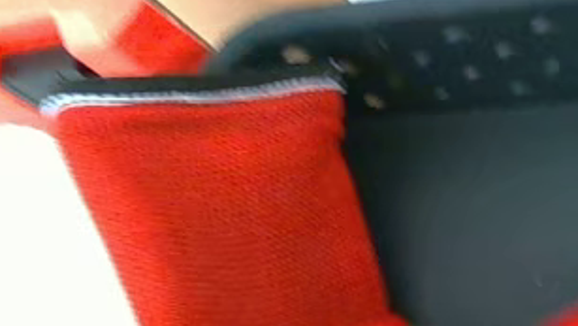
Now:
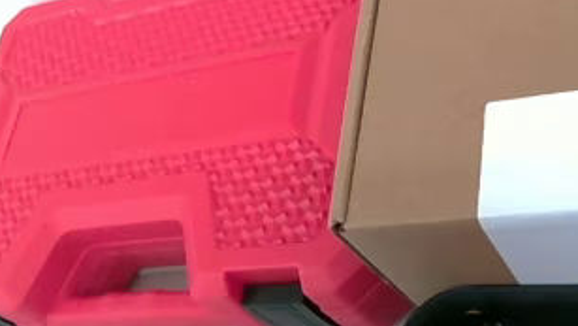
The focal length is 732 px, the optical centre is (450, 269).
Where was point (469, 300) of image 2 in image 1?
[285, 35]
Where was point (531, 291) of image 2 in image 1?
[367, 10]
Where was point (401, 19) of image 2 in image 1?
out of view
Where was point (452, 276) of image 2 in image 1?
out of view
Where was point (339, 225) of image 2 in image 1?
out of view
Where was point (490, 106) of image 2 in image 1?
out of view
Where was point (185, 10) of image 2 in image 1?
out of view
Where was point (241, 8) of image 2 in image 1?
out of view
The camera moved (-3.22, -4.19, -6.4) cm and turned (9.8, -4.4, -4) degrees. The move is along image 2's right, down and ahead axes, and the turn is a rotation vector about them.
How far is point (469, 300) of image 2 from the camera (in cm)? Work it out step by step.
Match in image 1: (285, 35)
Lens distortion: small
Corrected for the turn = (285, 35) rotated by (-9.8, 4.4, 4) degrees = (360, 161)
Shift in y = 161 - 300 = -139 px
Pixels from centre = 161 - 269 = -108 px
Depth = (focal length × move down - pixels from centre × move ahead) / shift = (732 × (-4.19) - (-108) × (-6.4)) / (-139) = (-3067.08 - 691.2) / (-139) = -3758.28 / (-139) = 27.0 cm
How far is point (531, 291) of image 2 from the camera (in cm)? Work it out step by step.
Match in image 1: (367, 10)
Lens distortion: small
Corrected for the turn = (367, 10) rotated by (-9.8, 4.4, 4) degrees = (439, 142)
Shift in y = 142 - 291 = -149 px
Pixels from centre = 142 - 269 = -127 px
Depth = (focal length × move down - pixels from centre × move ahead) / shift = (732 × (-4.19) - (-127) × (-6.4)) / (-149) = (-3067.08 - 812.8) / (-149) = -3879.88 / (-149) = 26.0 cm
